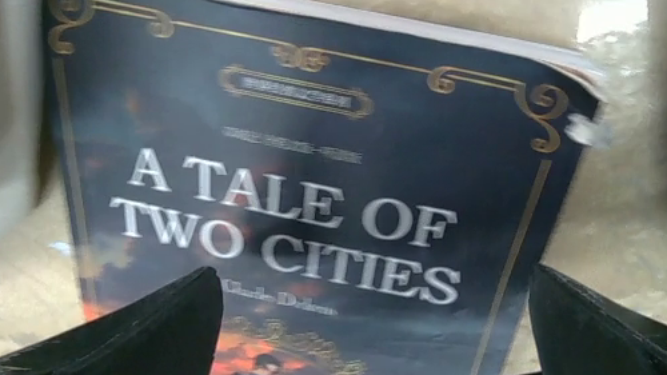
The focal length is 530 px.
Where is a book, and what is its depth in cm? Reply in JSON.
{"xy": [364, 167], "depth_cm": 14.4}
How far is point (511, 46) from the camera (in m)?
0.142
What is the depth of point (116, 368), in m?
0.089
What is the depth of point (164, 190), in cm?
15.7
